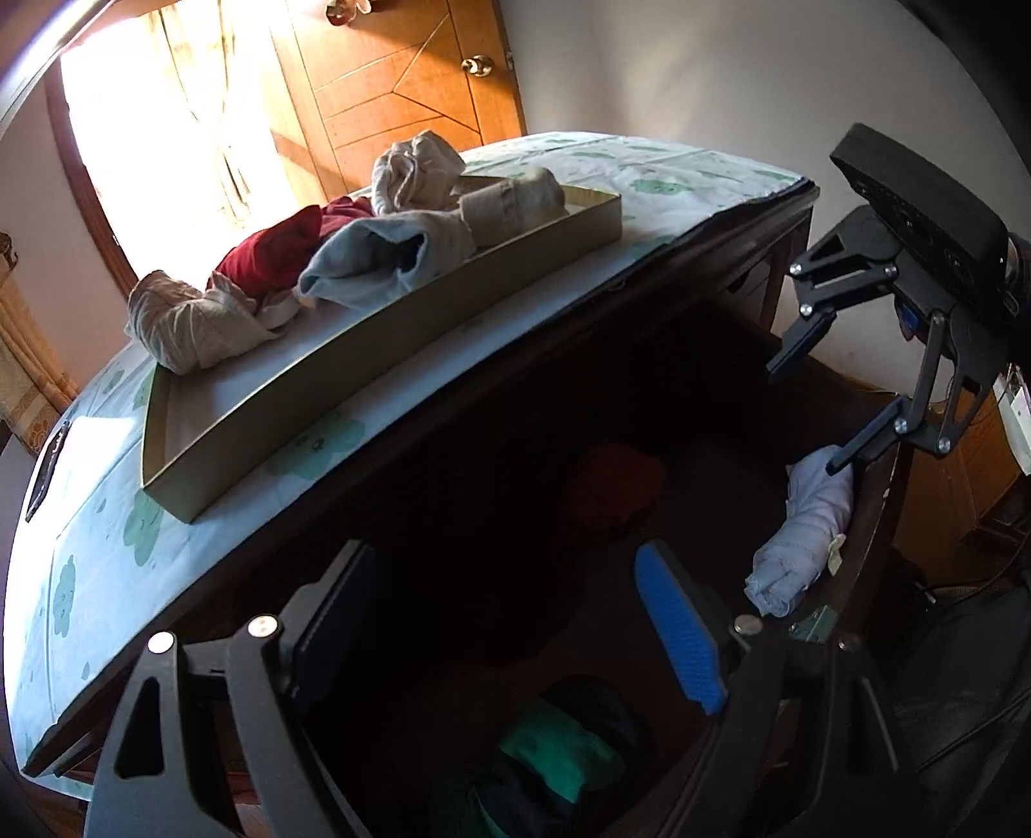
(1) What's the minimum gripper opening that fits around the red roll at (613, 490)?
(1) 2.2 inches
(2) 5.3 inches
(3) 3.4 inches
(4) 1.4 inches
Solution: (1)
(2) Work out whether the shallow tray at (387, 361) or the red roll at (613, 490) is the more distant one.
(1) the red roll
(2) the shallow tray
Solution: (1)
(3) What is the Euclidean distance between the shallow tray at (387, 361) and the white roll at (799, 535)?
(1) 18.9 inches
(2) 38.1 inches
(3) 9.4 inches
(4) 76.6 inches
Solution: (3)
(4) Between the white roll at (799, 535) and the green-and-dark roll at (555, 755), which is at greater depth?
(1) the green-and-dark roll
(2) the white roll
Solution: (2)
